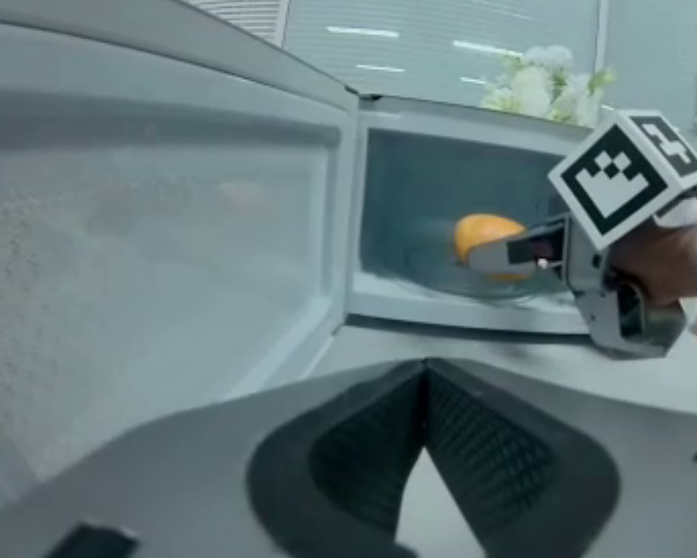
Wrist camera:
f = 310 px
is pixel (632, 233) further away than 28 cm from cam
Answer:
nope
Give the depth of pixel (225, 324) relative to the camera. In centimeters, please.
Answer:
around 17.7 cm
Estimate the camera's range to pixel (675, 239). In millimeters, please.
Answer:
around 125 mm
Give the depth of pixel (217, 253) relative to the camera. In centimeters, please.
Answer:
around 15.7 cm
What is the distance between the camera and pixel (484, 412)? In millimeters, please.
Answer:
around 79 mm
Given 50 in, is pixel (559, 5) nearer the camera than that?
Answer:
yep
